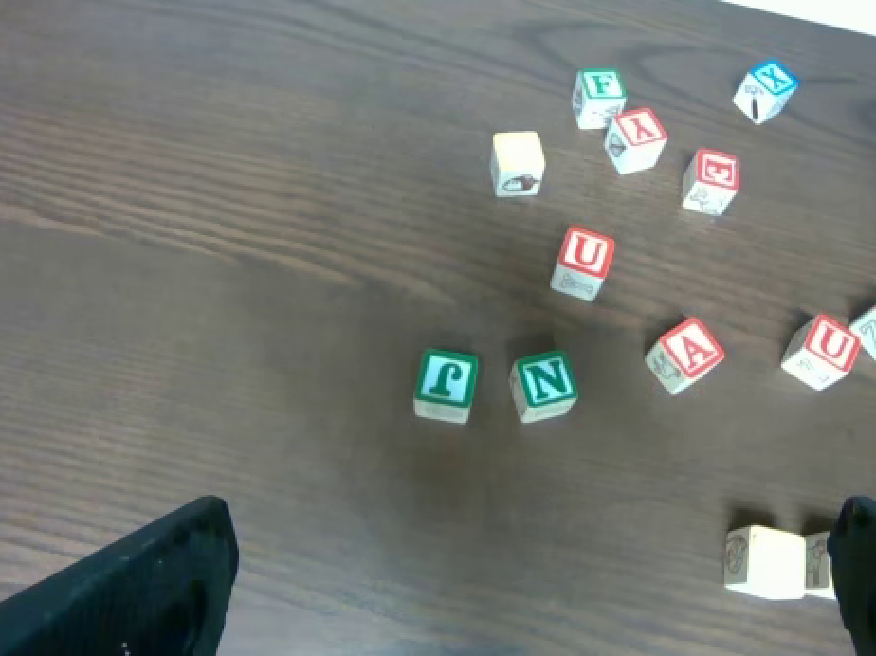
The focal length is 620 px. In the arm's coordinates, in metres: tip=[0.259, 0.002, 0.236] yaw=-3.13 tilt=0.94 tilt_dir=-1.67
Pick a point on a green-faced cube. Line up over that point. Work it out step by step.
Green-faced cube: at (444, 389)
Where the gripper would land: (453, 600)
Offset right in the picture ≈ -0.012 m
Offset up in the picture ≈ 0.100 m
Picture right, in the arm's axes = (cos(yaw), sin(yaw)) = (cos(-3.13), sin(-3.13)) = (-1.000, -0.012)
Picture up, in the arm's axes = (-sin(yaw), cos(yaw)) = (0.012, -1.000)
Move = offset right × picture right + offset up × picture up = -0.012 × (-1.000, -0.012) + 0.100 × (0.012, -1.000) = (0.013, -0.100) m
New position = tip + move = (0.259, 0.002) + (0.013, -0.100) = (0.272, -0.098) m
Distance to move = √(0.013² + (-0.100)²) = 0.101 m
Lined up already (within 0.02 m)? 0.101 ≥ 0.02, so no
